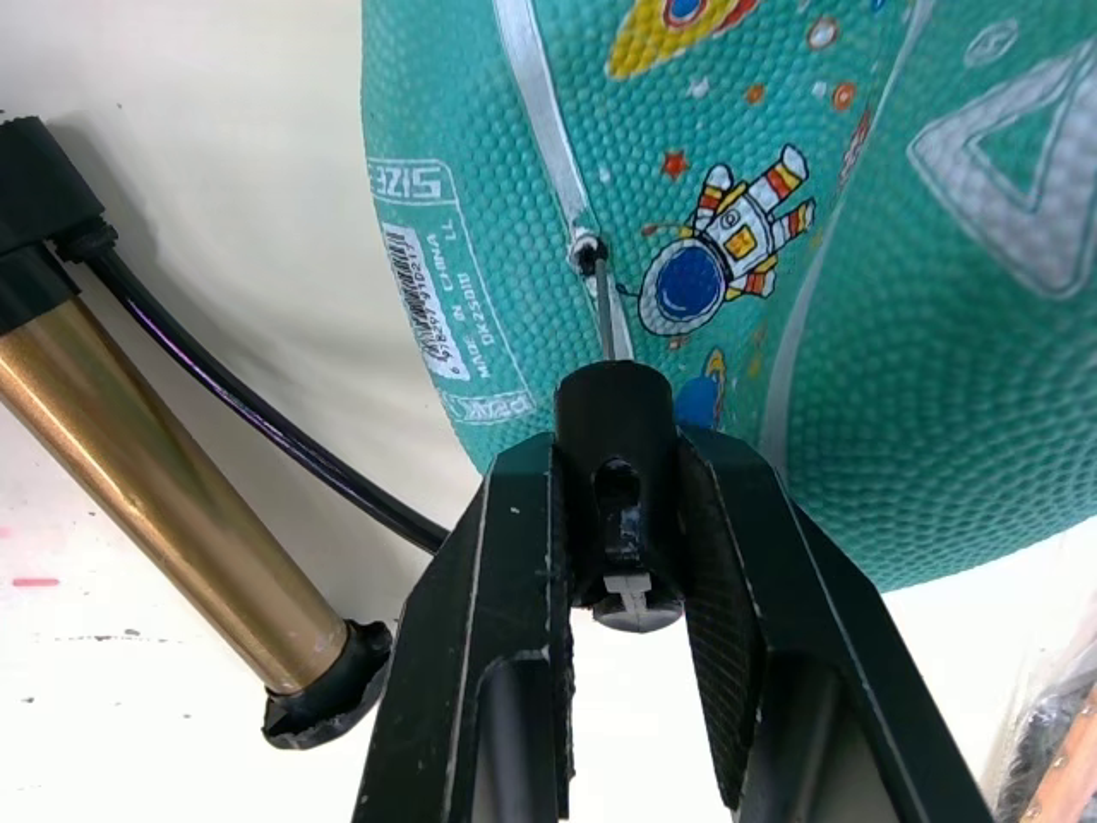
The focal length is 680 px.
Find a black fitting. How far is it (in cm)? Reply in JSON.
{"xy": [305, 719], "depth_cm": 20.6}
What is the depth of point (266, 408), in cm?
18.3
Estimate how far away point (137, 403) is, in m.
0.171
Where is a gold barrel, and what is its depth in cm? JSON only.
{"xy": [71, 384], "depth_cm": 16.1}
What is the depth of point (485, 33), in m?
0.101
